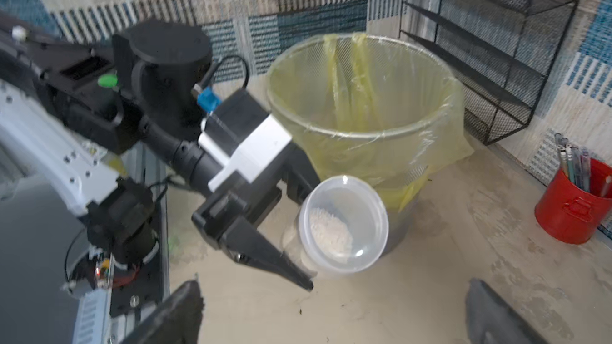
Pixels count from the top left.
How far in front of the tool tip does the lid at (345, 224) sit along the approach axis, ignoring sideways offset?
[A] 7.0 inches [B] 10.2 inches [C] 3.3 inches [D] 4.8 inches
C

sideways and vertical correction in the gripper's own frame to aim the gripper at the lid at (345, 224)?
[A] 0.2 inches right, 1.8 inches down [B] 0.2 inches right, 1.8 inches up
A

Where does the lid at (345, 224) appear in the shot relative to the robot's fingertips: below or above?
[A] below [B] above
B

